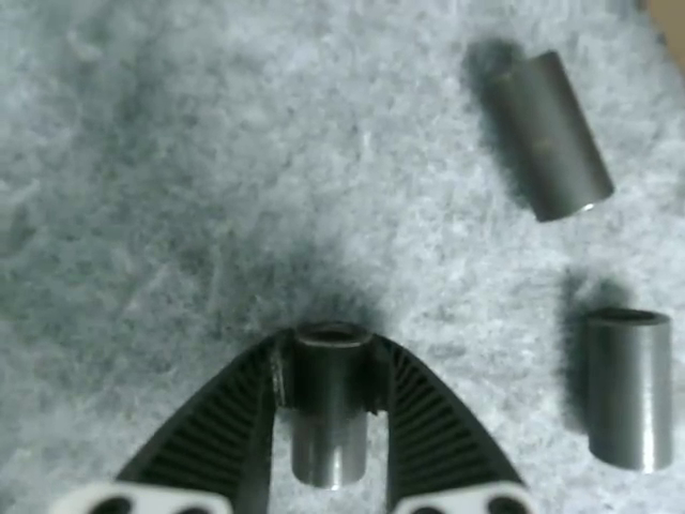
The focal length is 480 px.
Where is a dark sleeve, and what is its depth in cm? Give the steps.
Position in the image: (326, 418)
Edge pixels: (323, 488), (330, 322)
Span in pixels = √((330 - 323)² + (488 - 322)²) = 166 px
Physical span ≈ 3.7 cm
Depth = focal length · physical span / span in pixels = 480 · 3.7 / 166 = 10.7 cm
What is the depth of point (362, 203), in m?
0.116
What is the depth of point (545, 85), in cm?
10.6
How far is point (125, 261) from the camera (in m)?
0.115
